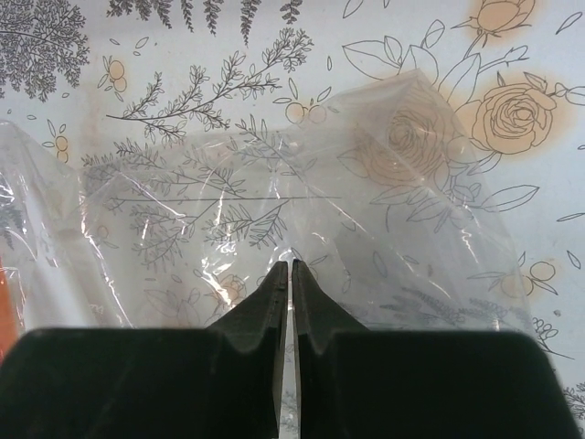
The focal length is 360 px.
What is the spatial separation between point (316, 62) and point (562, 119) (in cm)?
9.7

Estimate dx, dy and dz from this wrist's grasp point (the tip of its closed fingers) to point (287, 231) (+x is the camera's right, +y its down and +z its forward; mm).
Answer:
(-1, -15, 26)

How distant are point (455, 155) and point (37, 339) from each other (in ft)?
0.483

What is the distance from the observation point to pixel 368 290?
16.7cm

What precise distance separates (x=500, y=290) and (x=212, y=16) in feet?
0.581

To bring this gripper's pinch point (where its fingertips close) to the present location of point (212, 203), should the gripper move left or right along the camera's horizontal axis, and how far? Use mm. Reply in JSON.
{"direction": "left", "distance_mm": 40}

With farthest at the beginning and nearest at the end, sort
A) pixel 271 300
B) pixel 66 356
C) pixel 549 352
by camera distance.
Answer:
pixel 549 352, pixel 271 300, pixel 66 356

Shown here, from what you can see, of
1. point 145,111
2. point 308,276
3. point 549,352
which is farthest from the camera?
point 145,111

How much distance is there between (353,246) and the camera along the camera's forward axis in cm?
16.6

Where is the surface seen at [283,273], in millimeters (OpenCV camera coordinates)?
(-3, 18, 126)

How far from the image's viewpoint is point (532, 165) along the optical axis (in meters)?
0.136

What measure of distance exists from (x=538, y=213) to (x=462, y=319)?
0.176 feet

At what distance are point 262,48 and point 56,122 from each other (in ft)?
0.456

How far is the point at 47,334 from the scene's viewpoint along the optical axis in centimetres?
3.4

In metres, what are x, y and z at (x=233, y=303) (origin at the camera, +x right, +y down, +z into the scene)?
(-0.032, 0.043, 0.194)

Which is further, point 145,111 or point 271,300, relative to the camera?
point 145,111

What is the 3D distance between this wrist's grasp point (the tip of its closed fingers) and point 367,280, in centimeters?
4.1

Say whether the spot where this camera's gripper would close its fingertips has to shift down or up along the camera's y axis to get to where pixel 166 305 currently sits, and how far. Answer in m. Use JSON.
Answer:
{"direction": "down", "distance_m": 0.029}

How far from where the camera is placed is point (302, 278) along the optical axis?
0.119 metres

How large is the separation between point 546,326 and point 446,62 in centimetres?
11.3

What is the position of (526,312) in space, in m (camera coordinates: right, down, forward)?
(0.096, 0.037, 0.146)

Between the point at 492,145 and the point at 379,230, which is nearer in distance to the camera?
the point at 492,145

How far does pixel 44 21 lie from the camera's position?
20.1 centimetres

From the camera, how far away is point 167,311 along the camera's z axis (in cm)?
21.1

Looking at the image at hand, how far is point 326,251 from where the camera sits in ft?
0.559

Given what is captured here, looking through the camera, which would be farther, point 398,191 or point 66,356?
point 398,191

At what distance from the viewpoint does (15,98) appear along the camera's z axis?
8.66 inches
